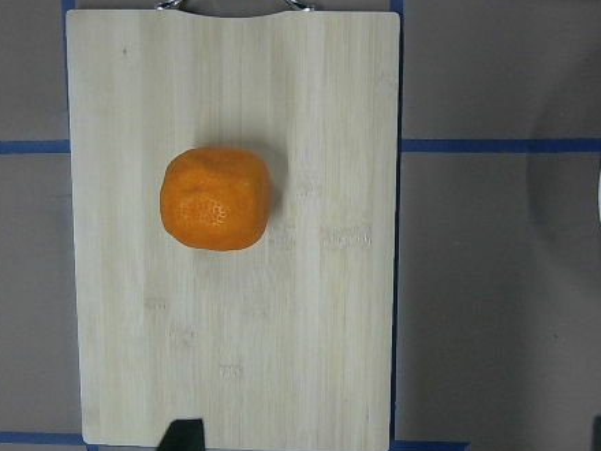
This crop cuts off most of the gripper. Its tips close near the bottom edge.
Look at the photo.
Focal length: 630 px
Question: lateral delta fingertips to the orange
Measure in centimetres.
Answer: Left by 9.4 cm.

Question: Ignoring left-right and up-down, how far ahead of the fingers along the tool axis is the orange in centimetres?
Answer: 25.4 cm.

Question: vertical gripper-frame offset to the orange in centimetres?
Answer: Up by 3.6 cm.

